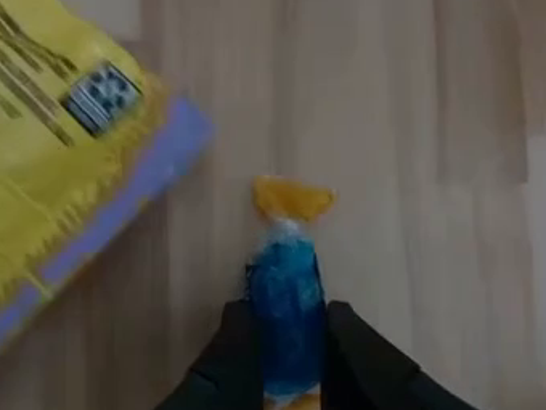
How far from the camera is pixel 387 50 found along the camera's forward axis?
0.13 m

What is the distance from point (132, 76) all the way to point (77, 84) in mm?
10

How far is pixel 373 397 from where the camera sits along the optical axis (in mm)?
66

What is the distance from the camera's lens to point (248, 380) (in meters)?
0.07

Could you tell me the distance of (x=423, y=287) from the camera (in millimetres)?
125

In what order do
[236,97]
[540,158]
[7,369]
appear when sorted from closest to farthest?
1. [7,369]
2. [236,97]
3. [540,158]

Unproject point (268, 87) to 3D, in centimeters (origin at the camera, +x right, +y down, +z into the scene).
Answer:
(-0.1, -2.6, 11.9)

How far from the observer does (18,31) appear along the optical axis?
0.303 ft

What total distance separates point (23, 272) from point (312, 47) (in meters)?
0.08

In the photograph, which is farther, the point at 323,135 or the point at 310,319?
the point at 323,135

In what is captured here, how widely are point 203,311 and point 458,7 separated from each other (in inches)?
3.85

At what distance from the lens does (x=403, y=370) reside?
7.4cm

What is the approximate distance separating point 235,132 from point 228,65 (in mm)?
15

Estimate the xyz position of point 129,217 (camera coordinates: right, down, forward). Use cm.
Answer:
(-2.7, 0.2, 9.7)

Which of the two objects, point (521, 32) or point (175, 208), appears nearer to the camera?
point (175, 208)

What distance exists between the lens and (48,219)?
0.09 m

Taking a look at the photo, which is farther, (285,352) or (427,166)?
(427,166)

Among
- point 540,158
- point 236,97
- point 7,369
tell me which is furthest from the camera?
point 540,158

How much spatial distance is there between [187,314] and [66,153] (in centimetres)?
4.1

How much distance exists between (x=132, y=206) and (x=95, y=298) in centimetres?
2.2

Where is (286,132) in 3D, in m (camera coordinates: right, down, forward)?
(0.003, -0.016, 0.119)

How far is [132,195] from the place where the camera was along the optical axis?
9.6 centimetres

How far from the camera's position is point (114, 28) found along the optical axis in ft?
0.36
